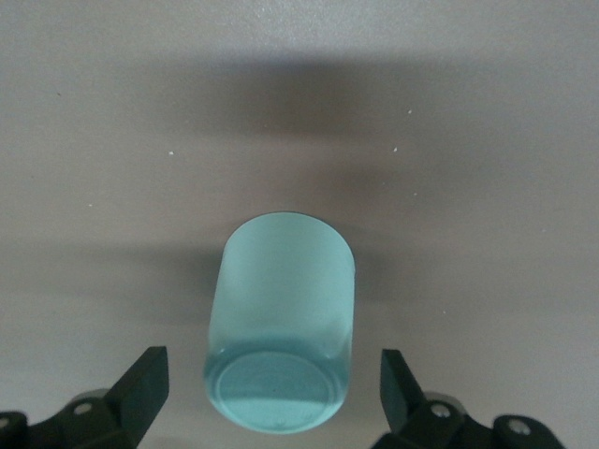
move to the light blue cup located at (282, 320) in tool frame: 0.1 inches to the right, 1.1 inches up and 1.1 inches back.
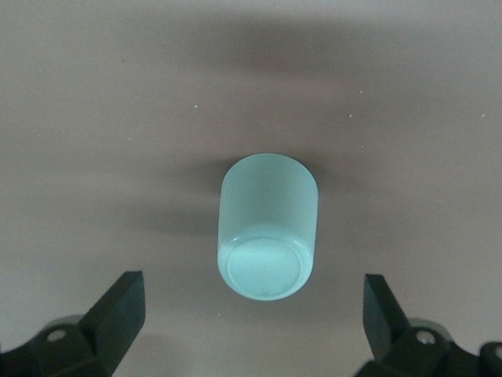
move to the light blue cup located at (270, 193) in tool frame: 0.2 inches to the right, 0.8 inches up and 3.1 inches forward.
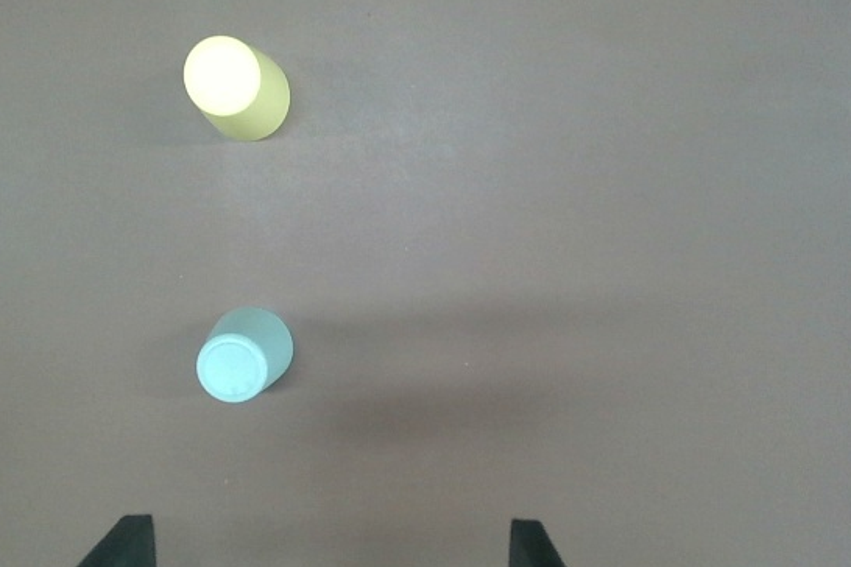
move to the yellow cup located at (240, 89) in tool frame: 3.4 inches to the left, 7.5 inches up and 11.8 inches forward.
